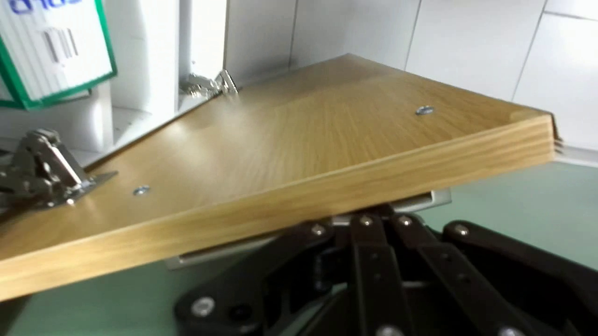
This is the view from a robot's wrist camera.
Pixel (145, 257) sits 15.2 centimetres from the camera.
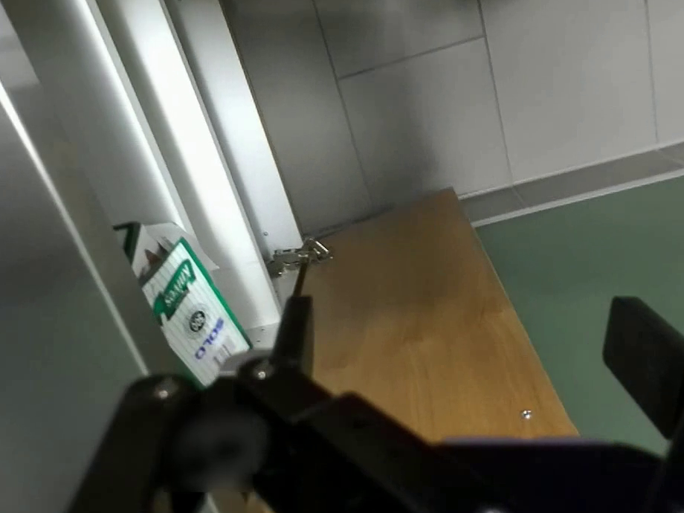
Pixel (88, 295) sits 31.6 centimetres from the camera.
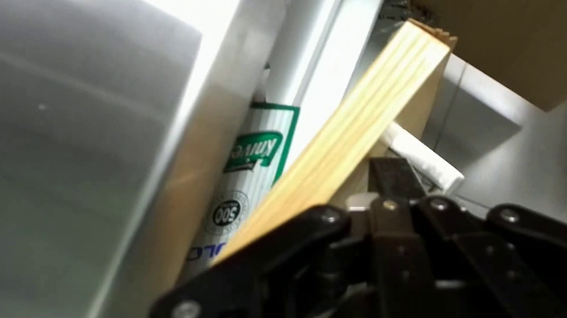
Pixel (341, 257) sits 12.2 centimetres from the camera.
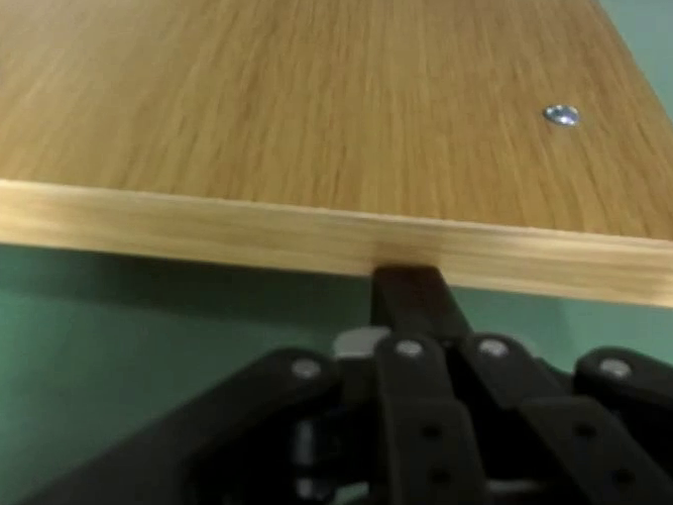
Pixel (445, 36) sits 24.3 centimetres from the camera.
